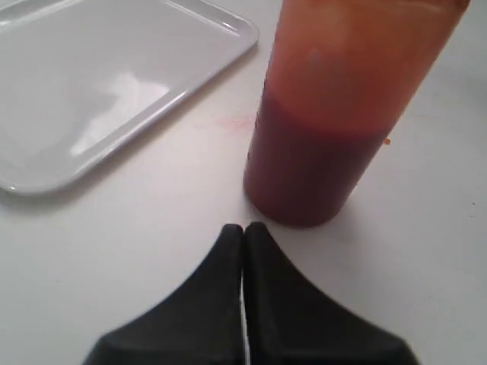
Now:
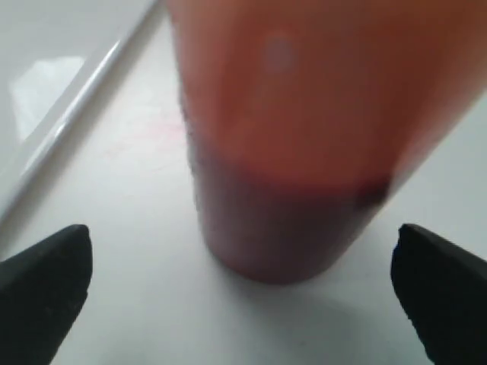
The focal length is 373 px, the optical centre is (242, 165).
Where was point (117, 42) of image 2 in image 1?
[211, 68]
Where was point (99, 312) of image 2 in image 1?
[161, 210]
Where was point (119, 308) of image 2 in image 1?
[173, 212]
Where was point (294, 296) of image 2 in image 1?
[282, 239]
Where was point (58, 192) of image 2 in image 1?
[153, 141]
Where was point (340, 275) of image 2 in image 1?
[315, 238]
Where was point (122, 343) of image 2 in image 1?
[170, 230]
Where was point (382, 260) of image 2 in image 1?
[345, 238]
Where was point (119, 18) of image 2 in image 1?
[215, 56]
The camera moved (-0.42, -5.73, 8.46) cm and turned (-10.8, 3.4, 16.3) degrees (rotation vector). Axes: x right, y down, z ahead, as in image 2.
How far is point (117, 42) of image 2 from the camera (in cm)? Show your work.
Same point in image 1: (211, 68)
Lens distortion: small
Corrected for the turn = (211, 68) rotated by (10.8, -3.4, -16.3) degrees = (147, 5)
Shift in y = 5 − 42 = -37 px
Pixels from centre = 5 − 165 = -160 px
Depth = (focal length × move down − pixels from centre × move ahead) / shift = (373 × (-5.73) − (-160) × 8.46) / (-37) = (-2137.29 − (-1353.6)) / (-37) = -783.69 / (-37) = 21.2 cm
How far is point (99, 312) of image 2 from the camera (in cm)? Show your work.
Same point in image 1: (161, 210)
Lens distortion: small
Corrected for the turn = (161, 210) rotated by (10.8, -3.4, -16.3) degrees = (145, 165)
Shift in y = 165 − 312 = -147 px
Pixels from centre = 165 − 165 = 0 px
Depth = (focal length × move down − pixels from centre × move ahead) / shift = (373 × (-5.73) − 0 × 8.46) / (-147) = (-2137.29 − 0) / (-147) = -2137.29 / (-147) = 14.5 cm
